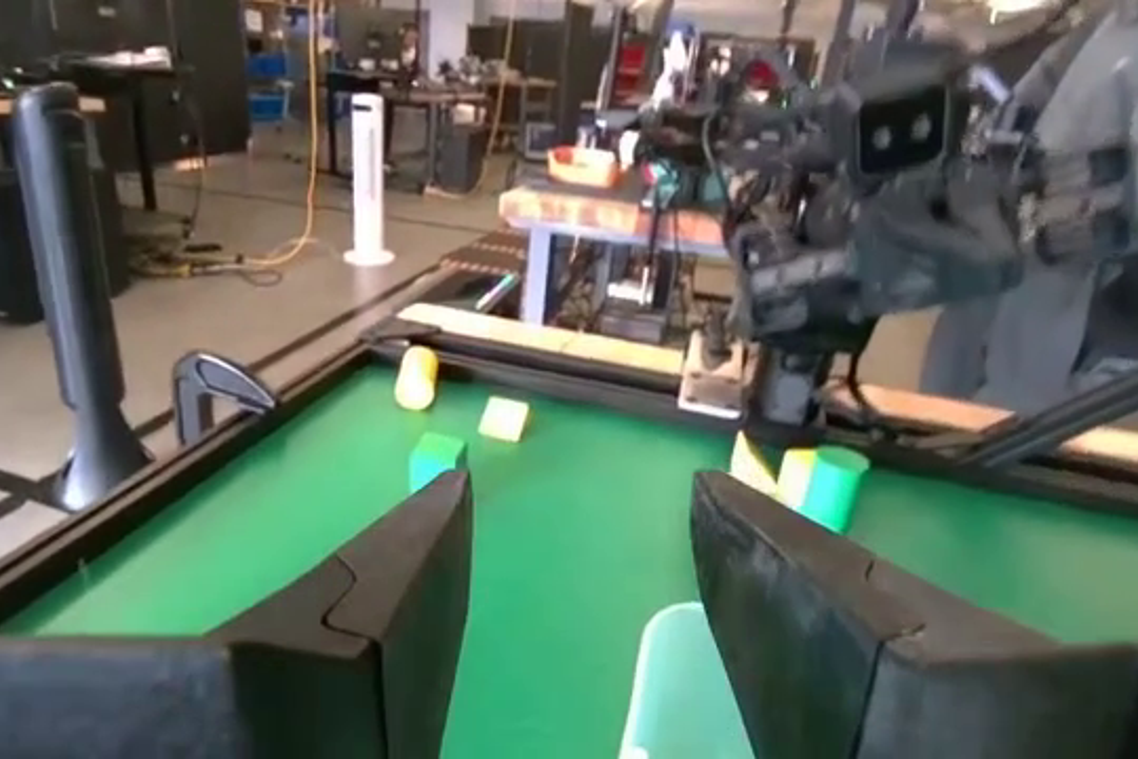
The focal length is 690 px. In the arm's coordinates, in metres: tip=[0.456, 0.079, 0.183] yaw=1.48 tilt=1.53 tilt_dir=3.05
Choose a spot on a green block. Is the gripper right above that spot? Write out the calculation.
Green block: at (441, 452)
Where the gripper would land: below the image
Gap right in the image ≈ -0.057 m
Gap up in the image ≈ 0.295 m
Image right, in the arm's axes = (cos(yaw), sin(yaw)) = (cos(1.48), sin(1.48)) = (0.091, 0.996)
Image up, in the arm's axes = (-sin(yaw), cos(yaw)) = (-0.996, 0.091)
Move = gap right × image right + gap up × image up = -0.057 × (0.091, 0.996) + 0.295 × (-0.996, 0.091) = (-0.299, -0.030) m
New position = tip + move = (0.456, 0.079) + (-0.299, -0.030) = (0.157, 0.049) m
Distance to move = √((-0.299)² + (-0.030)²) = 0.301 m
Lined up (within 0.02 m)? 0.301 ≥ 0.02, so no
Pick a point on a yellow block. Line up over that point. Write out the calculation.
Yellow block: at (506, 412)
Where the gripper would land: below the image
Gap right in the image ≈ -0.017 m
Gap up in the image ≈ 0.389 m
Image right, in the arm's axes = (cos(yaw), sin(yaw)) = (cos(1.48), sin(1.48)) = (0.091, 0.996)
Image up, in the arm's axes = (-sin(yaw), cos(yaw)) = (-0.996, 0.091)
Move = gap right × image right + gap up × image up = -0.017 × (0.091, 0.996) + 0.389 × (-0.996, 0.091) = (-0.389, 0.018) m
New position = tip + move = (0.456, 0.079) + (-0.389, 0.018) = (0.067, 0.097) m
Distance to move = √((-0.389)² + 0.018²) = 0.389 m
Already lined up (within 0.02 m)? 0.389 ≥ 0.02, so no
